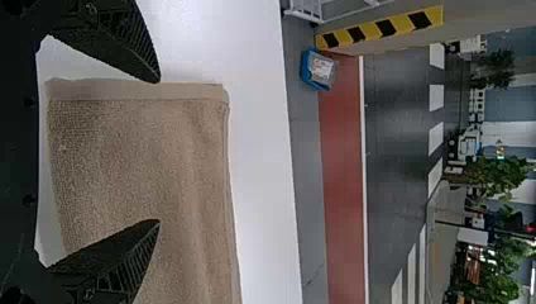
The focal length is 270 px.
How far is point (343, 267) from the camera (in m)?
2.707
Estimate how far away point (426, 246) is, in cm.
579.8
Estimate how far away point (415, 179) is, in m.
4.833
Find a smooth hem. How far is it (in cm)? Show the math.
Position in the image: (135, 90)
Opposite edges: (47, 89), (225, 92)
Apparent size = √((225 − 47)² + (92 − 89)²) = 178 px
Real size ≈ 15.7 cm
Depth = focal length × real size / apparent size = 270 × 15.7 / 178 = 23.8 cm
